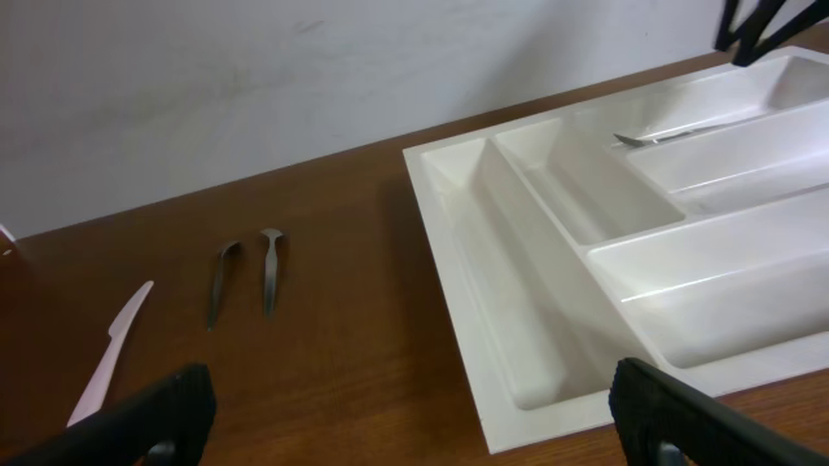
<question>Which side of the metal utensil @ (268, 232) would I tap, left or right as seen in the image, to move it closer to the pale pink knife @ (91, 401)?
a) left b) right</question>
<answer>b)</answer>
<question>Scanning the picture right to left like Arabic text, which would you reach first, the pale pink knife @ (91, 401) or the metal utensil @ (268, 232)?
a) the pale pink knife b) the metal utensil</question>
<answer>b)</answer>
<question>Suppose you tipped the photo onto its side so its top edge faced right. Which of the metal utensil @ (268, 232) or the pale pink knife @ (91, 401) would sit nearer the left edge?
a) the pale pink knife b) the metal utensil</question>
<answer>a)</answer>
